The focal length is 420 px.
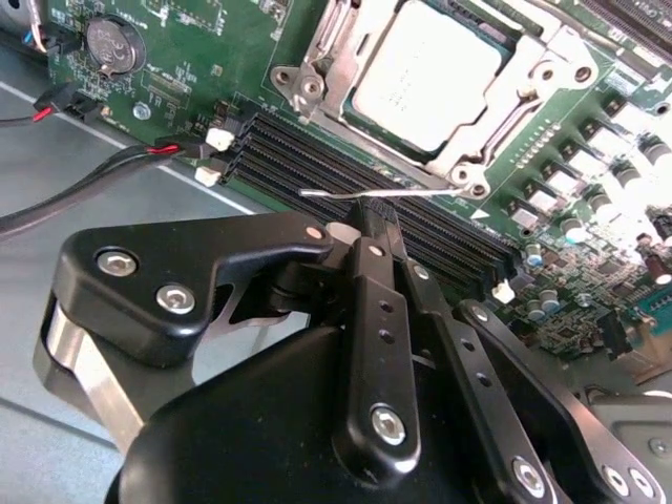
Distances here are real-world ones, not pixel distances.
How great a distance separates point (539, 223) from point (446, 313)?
9.7 centimetres

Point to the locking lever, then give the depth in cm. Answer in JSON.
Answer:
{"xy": [419, 191], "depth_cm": 18.2}

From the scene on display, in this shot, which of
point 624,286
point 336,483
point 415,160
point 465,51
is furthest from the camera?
point 624,286

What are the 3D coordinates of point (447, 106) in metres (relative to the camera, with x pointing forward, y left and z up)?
(0.152, -0.041, 0.052)

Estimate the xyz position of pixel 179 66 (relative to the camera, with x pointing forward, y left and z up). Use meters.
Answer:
(0.170, 0.064, 0.076)

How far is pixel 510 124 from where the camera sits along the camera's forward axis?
0.506 feet

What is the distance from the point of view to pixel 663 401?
175mm

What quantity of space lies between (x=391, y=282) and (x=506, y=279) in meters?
0.101

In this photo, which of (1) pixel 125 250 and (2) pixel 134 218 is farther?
(2) pixel 134 218

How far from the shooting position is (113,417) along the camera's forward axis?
0.213 ft

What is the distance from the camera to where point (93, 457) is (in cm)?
11.3

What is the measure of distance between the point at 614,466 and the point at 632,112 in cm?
11.9

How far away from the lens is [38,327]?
129 mm

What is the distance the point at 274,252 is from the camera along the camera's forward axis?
0.333 ft

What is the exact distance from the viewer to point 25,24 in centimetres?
18.6

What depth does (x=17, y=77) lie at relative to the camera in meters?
0.188

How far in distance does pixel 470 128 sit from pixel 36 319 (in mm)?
163

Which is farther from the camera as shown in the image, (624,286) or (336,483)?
(624,286)

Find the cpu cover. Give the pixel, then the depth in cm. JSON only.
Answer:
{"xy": [331, 37], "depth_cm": 14.5}

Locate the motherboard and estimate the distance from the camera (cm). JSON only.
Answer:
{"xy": [201, 84], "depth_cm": 17.3}
